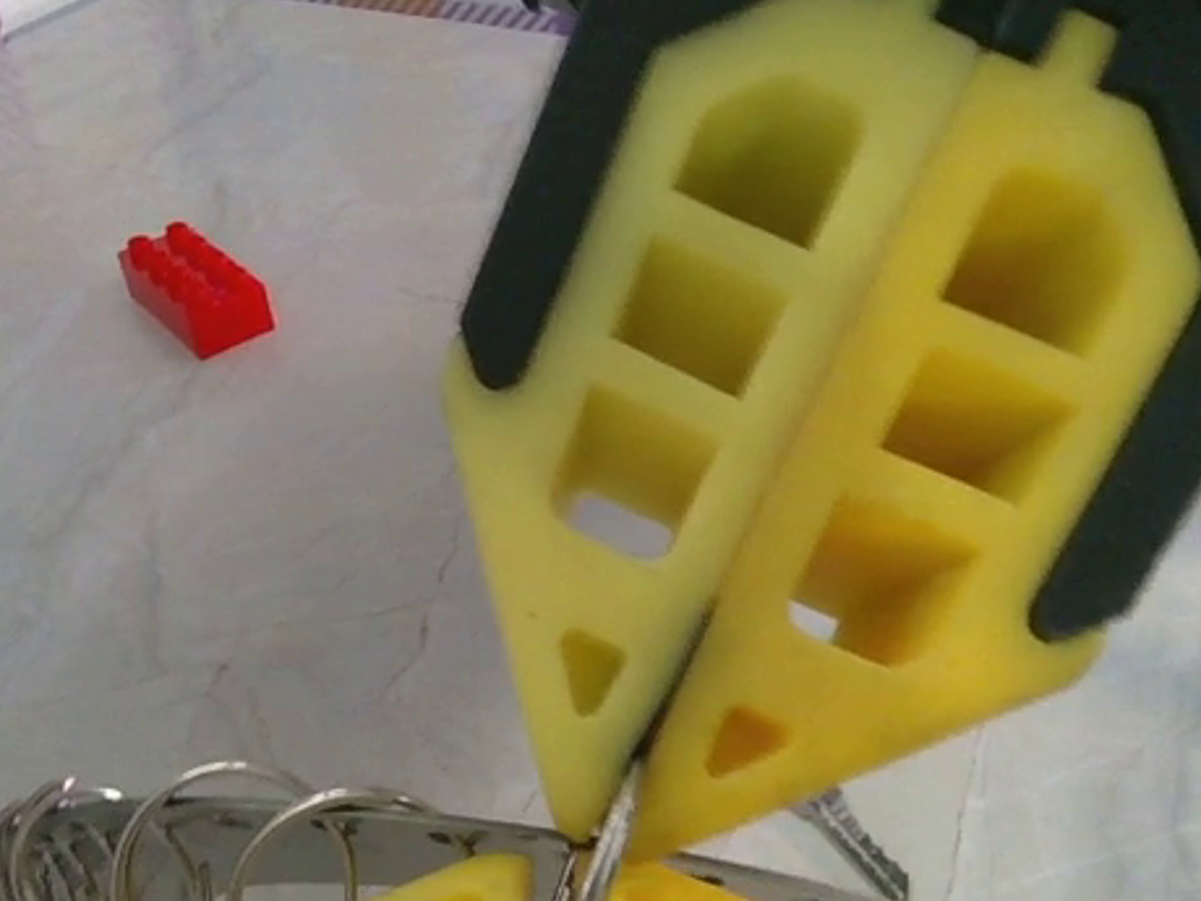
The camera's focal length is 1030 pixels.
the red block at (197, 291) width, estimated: 0.04 meters
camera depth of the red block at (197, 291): 0.37 meters
